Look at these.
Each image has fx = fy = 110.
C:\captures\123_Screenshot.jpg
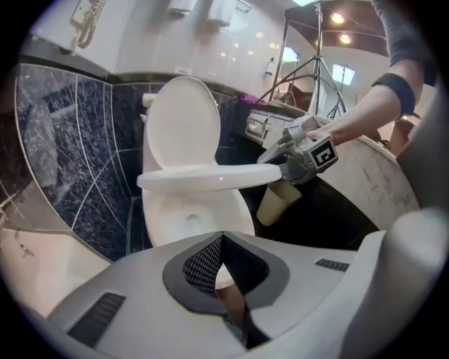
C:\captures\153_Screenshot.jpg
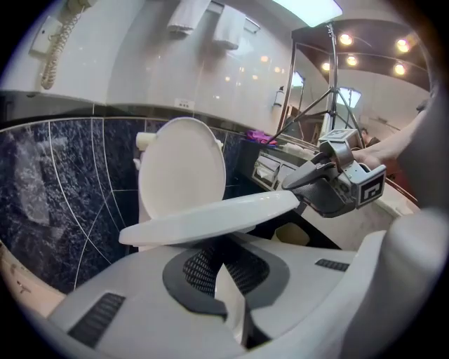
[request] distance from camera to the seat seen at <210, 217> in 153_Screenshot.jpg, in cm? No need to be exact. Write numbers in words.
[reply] Eight centimetres.
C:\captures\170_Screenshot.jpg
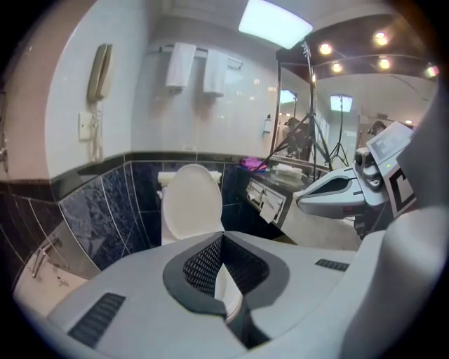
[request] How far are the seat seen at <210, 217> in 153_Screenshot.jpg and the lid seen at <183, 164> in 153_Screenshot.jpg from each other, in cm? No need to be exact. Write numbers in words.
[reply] Thirty-six centimetres.
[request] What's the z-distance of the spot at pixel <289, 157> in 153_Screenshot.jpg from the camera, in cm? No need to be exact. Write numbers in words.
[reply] Forty-three centimetres.
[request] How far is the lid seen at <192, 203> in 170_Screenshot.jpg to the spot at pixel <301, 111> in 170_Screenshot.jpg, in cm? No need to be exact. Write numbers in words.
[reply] One hundred fifty-one centimetres.
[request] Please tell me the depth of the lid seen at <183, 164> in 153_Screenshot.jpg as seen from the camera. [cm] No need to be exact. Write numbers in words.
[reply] Forty centimetres.
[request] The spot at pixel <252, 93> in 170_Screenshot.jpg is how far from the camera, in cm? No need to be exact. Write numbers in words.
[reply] Seventy-two centimetres.
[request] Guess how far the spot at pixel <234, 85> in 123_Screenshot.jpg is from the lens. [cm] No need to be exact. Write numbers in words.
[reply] Sixty-two centimetres.
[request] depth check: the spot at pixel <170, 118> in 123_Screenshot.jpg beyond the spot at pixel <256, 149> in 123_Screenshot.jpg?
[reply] No.
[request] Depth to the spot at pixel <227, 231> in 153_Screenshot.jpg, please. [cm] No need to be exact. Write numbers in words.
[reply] Eight centimetres.
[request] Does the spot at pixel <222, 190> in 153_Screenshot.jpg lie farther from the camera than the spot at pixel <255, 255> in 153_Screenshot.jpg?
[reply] Yes.
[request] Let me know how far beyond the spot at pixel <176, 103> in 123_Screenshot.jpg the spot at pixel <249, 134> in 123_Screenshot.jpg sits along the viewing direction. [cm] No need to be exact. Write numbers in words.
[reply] Twenty-five centimetres.
